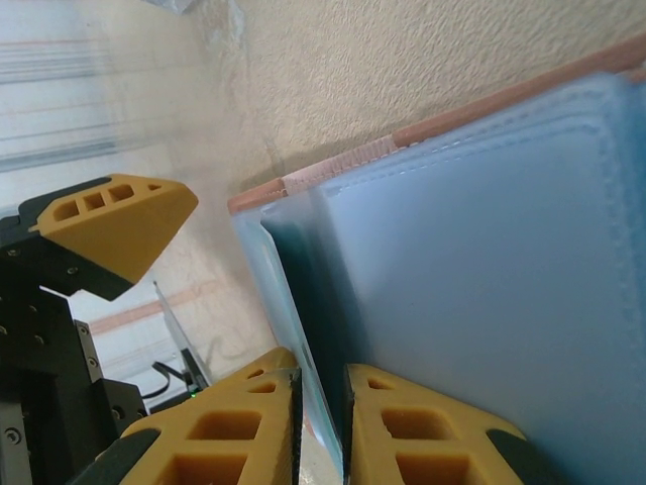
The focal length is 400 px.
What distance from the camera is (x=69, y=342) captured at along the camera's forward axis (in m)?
0.172

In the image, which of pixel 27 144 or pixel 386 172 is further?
pixel 27 144

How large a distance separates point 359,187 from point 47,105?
67.4cm

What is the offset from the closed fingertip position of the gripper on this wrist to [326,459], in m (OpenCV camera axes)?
(0.002, 0.058, 0.073)

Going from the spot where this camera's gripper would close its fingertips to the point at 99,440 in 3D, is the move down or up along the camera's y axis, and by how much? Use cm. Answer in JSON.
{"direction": "down", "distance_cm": 4.3}

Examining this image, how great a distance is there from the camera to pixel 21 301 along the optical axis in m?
0.160

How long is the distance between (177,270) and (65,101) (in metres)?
0.385

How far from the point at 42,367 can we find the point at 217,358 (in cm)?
21.0

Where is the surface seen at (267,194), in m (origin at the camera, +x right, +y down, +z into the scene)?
(-0.016, -0.014, 0.122)

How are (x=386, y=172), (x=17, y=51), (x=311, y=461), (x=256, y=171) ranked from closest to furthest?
1. (x=386, y=172)
2. (x=256, y=171)
3. (x=311, y=461)
4. (x=17, y=51)

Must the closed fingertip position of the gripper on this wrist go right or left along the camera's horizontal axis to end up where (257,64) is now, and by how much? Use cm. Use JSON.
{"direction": "left", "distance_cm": 1.9}

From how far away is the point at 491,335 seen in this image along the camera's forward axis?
0.061m

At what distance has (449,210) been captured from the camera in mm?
61

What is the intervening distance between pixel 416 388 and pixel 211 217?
0.166 meters

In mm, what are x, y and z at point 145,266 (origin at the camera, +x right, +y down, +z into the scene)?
(-91, 14, 206)

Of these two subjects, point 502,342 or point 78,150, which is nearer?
point 502,342

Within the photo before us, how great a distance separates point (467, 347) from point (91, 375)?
0.555 ft

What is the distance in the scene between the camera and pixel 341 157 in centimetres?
9.3

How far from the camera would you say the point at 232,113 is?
14.5 cm

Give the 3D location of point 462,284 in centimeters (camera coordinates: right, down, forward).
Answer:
(2.2, 0.7, 6.3)

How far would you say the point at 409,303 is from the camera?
7.4 centimetres

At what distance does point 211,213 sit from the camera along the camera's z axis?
215 millimetres

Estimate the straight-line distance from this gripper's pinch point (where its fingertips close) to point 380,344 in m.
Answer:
0.019

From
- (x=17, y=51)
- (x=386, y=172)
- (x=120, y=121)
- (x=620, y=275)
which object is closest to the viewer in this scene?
(x=620, y=275)

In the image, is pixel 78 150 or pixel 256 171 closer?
pixel 256 171

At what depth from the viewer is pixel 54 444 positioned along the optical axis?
0.452 ft

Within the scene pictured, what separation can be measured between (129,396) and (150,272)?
23.36 inches
